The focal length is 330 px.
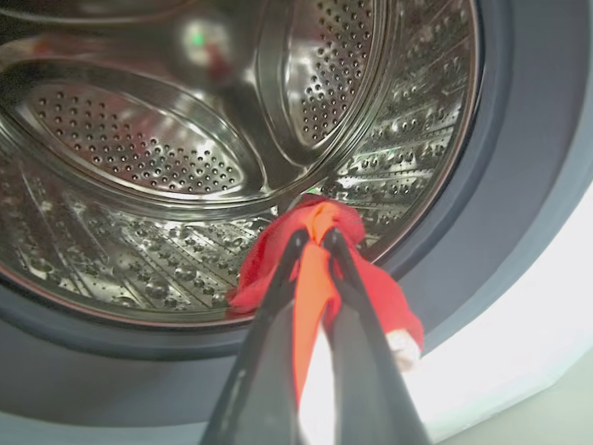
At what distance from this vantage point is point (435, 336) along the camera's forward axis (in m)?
0.24

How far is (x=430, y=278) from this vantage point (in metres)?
0.26

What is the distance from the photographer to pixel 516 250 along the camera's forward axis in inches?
8.05

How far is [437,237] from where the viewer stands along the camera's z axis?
10.22 inches

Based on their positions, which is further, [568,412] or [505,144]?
[568,412]

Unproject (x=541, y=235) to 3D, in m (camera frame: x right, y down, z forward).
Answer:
(0.149, 0.008, 0.191)

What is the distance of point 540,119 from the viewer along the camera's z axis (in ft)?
0.56

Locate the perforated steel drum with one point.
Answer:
[129,139]

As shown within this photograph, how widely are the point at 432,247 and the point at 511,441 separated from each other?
1.296 ft

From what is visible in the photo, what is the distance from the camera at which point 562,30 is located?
0.14 m

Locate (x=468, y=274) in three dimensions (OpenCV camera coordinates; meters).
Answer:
(0.125, 0.038, 0.234)

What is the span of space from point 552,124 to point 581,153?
21 mm

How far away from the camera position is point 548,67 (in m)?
0.15

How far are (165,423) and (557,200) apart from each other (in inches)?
10.60

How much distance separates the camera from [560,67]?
5.82 inches

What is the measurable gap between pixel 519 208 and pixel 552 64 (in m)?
0.09
